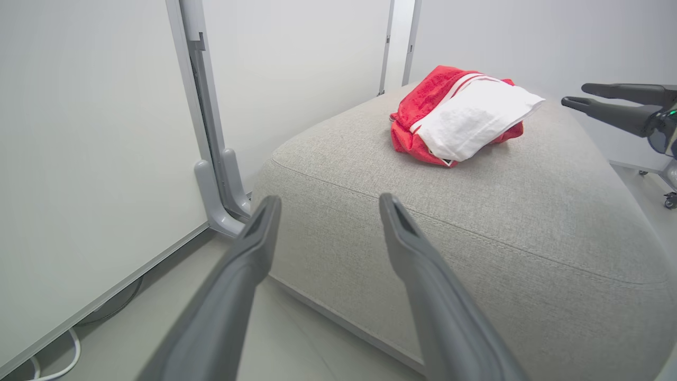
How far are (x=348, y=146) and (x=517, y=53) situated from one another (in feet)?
3.586

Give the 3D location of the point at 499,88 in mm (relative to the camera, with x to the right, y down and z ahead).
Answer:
(189, -111, 300)

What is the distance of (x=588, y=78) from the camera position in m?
0.946

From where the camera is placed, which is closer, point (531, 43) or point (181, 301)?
point (181, 301)

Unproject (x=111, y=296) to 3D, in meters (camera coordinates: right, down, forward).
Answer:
(-0.444, 0.223, 0.482)

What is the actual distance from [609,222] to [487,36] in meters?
1.129

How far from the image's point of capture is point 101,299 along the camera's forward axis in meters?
0.467

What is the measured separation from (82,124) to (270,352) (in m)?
0.495

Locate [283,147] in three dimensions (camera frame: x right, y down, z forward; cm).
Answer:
(-9.5, -5.9, 44.6)

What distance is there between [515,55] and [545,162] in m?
0.985

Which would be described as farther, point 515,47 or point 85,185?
point 515,47

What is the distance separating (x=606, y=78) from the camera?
36.01 inches

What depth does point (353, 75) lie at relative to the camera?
45.12 inches

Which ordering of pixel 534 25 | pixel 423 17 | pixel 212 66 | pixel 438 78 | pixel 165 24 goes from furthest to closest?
pixel 423 17 > pixel 534 25 > pixel 212 66 > pixel 165 24 > pixel 438 78

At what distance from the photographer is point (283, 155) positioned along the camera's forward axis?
1.369 ft

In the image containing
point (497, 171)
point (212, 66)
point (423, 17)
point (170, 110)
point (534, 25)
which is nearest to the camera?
point (497, 171)

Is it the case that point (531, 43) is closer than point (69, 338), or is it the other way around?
point (69, 338)

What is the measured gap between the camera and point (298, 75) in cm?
81.7

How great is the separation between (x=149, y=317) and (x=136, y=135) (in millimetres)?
368

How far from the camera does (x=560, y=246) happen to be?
24.7 cm

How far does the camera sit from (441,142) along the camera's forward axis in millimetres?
322

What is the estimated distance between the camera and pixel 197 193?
60.9 cm

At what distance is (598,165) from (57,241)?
0.833 meters
